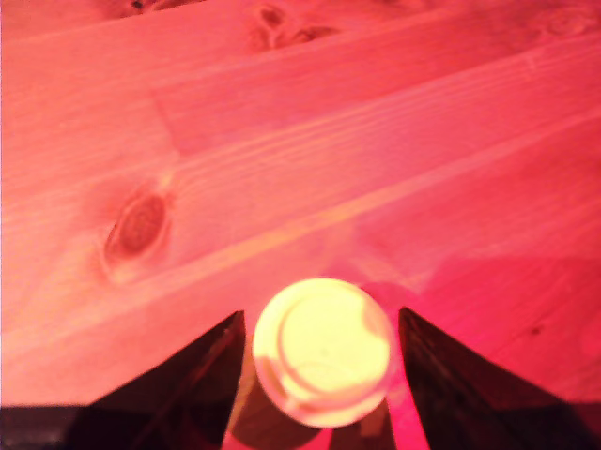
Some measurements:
Input: Which has the lower depth value, the surface at [400, 226] or the surface at [361, 313]?
Output: the surface at [361, 313]
Input: How far from the surface at [32, 143] is the surface at [411, 284]?
Output: 158 mm
Input: depth from camera for the surface at [99, 270]
Output: 149 mm
Input: Give an estimate of the distance between the surface at [193, 331] and the surface at [99, 270].
Output: 40 mm
